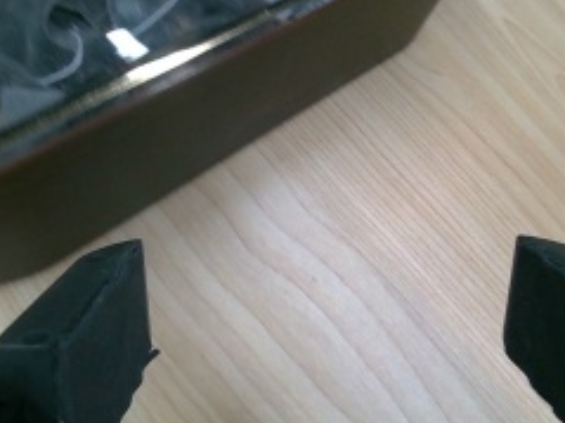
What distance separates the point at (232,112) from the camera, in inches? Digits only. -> 6.4
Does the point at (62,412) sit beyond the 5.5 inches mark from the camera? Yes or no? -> no
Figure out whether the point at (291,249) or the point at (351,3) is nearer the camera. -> point at (351,3)
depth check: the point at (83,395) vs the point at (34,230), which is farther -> point at (34,230)
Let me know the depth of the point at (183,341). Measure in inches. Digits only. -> 6.3
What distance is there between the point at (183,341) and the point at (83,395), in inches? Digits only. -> 3.7
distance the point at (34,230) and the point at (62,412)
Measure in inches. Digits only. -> 3.3
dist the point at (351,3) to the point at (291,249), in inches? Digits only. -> 3.2
